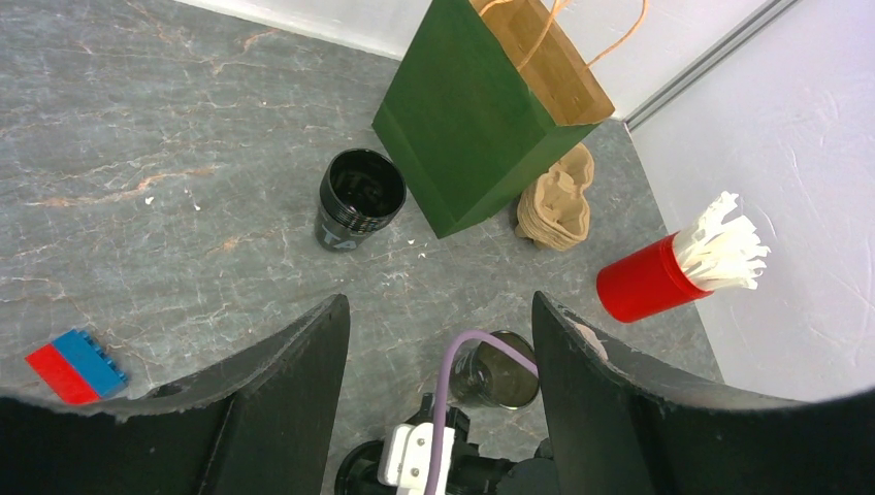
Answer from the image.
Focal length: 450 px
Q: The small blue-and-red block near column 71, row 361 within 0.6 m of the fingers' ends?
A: yep
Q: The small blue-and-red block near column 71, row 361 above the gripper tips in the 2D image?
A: Nope.
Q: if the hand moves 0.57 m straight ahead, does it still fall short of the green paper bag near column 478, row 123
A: nope
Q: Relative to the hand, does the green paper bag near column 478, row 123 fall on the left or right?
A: I'd say right.
